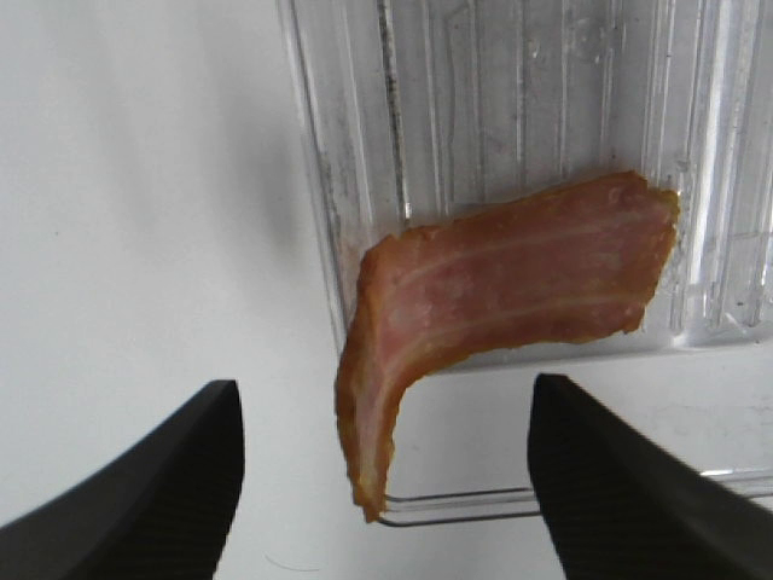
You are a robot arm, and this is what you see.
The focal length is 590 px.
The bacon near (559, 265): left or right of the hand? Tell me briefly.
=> Right, as far as I can tell.
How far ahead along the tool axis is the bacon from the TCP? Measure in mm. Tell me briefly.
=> 52 mm or so.
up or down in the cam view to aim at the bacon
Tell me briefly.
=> Shift up.
